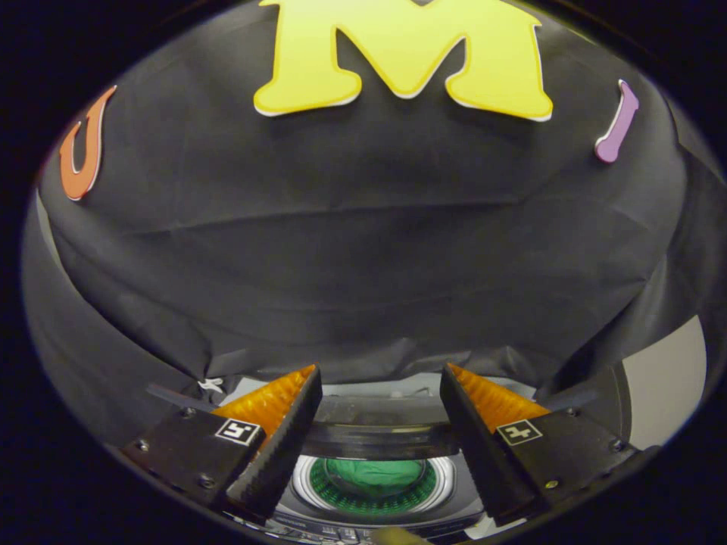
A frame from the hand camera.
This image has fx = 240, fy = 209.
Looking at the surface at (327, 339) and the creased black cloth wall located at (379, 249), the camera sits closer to the creased black cloth wall located at (379, 249).
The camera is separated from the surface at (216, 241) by 37.3cm.
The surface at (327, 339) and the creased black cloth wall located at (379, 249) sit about 41.7cm from each other.
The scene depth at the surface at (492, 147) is 25.8cm.
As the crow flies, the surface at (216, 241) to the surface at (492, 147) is 47.0cm.
